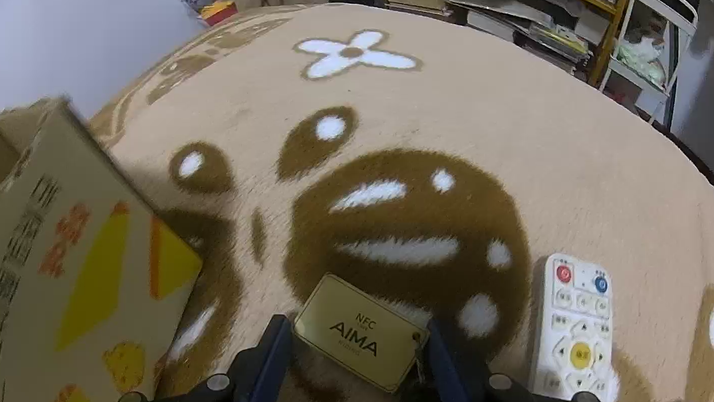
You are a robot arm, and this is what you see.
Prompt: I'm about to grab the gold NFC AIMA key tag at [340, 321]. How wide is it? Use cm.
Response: ~2.9cm

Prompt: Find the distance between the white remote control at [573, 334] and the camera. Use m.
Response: ~0.097m

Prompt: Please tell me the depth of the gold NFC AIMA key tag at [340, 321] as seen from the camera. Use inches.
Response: ~4.7in

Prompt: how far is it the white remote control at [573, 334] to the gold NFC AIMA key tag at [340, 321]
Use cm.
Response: ~9.5cm

